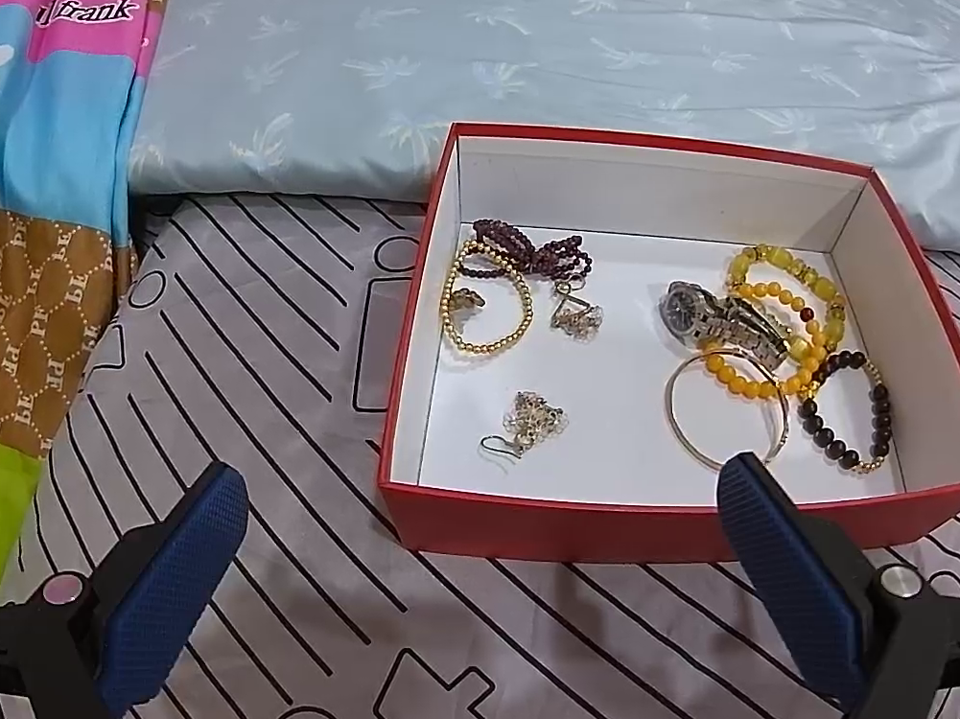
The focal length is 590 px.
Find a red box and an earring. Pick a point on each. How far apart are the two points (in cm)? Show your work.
Red box: pixel (660, 210), depth ≈ 30.1 cm
Earring: pixel (532, 418), depth ≈ 24.3 cm
Difference in the image plane ≈ 12.1 cm
Depth difference = 30.1 - 24.3 = 5.8 cm
Total distance = √(difference in the image plane² + depth difference²) = √(12.1² + 5.8²) = 13.4 cm
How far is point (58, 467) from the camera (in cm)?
21.5
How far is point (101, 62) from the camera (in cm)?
33.6
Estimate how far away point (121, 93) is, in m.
0.329
